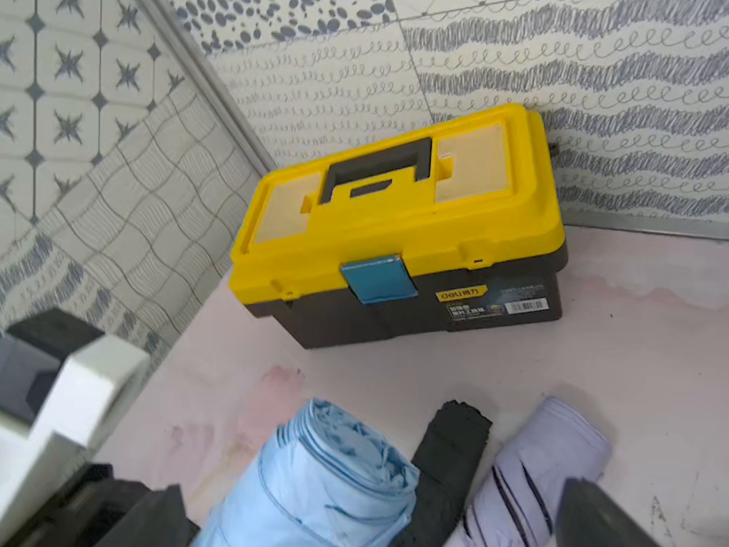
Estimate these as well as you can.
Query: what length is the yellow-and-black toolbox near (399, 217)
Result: Roughly 13.5 inches.
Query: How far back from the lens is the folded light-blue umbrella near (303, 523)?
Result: It's roughly 6.9 inches from the lens.
